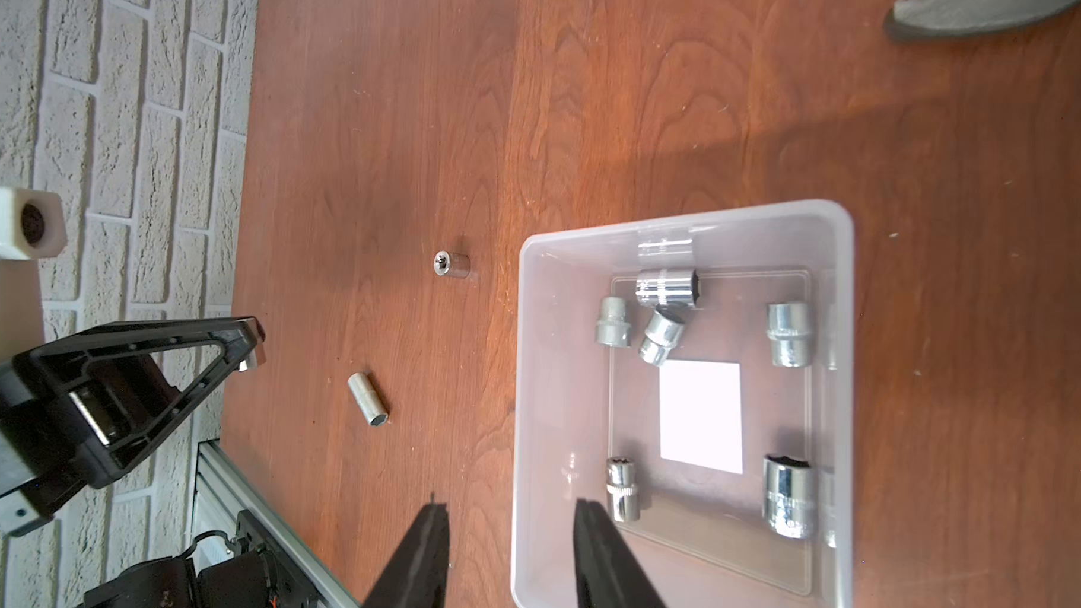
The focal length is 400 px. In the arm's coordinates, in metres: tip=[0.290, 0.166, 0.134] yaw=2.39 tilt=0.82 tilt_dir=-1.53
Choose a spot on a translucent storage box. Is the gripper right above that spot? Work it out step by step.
Translucent storage box: pixel (756, 592)
Going straight down, the gripper lands at: (673, 430)
Offset right in the image ≈ 0.033 m
Offset up in the image ≈ -0.058 m
Image right, in the arm's axes = (cos(yaw), sin(yaw)) = (cos(2.39), sin(2.39)) = (-0.731, 0.683)
Image up, in the arm's axes = (-sin(yaw), cos(yaw)) = (-0.683, -0.731)
Move = offset right * image right + offset up * image up = 0.033 * (-0.731, 0.683) + (-0.058) * (-0.683, -0.731) = (0.015, 0.065) m
Goal = tip + move = (0.290, 0.166) + (0.015, 0.065) = (0.305, 0.231) m
Distance to move = sqrt(0.015^2 + 0.065^2) = 0.067 m
Lined up (within 0.02 m)? 0.067 >= 0.02, so no
